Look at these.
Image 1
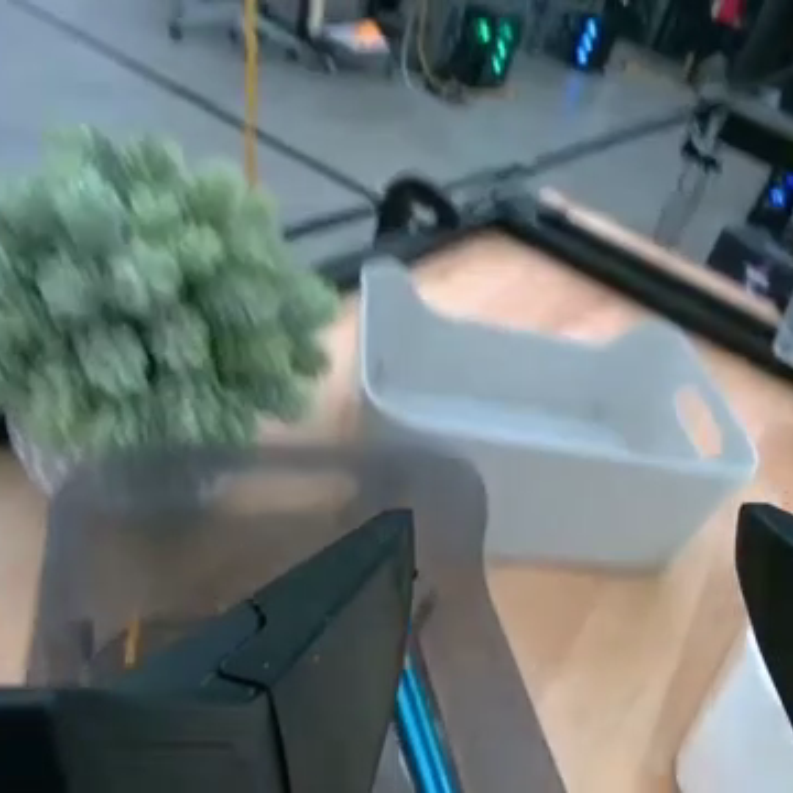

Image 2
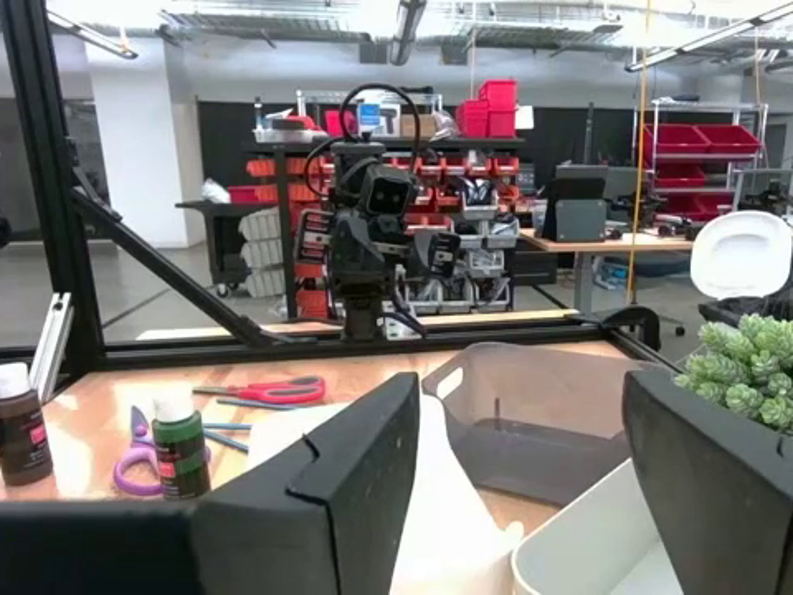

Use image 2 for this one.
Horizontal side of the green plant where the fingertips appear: left
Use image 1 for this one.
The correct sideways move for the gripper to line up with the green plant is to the left.
